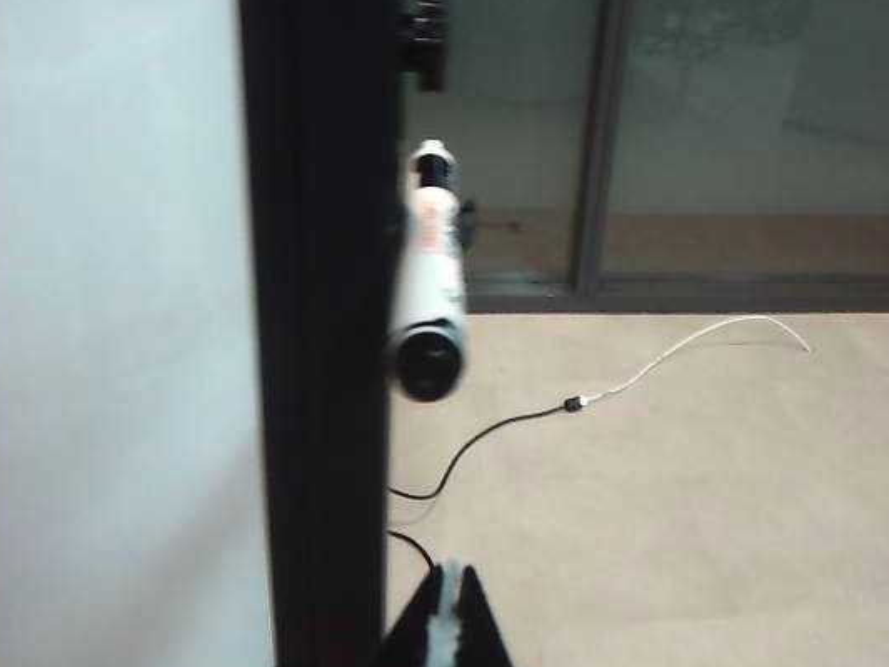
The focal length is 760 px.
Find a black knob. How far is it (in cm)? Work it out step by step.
Location: (421, 37)
Edges: (399, 43), (446, 43)
Size in the image = 446 - 399 = 47 px
Real size ≈ 1.0 cm
Distance = focal length * real size / size in the image = 760 * 1.0 / 47 = 16.2 cm
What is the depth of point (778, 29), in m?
1.66
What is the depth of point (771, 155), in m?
1.81
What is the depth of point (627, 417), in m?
1.59
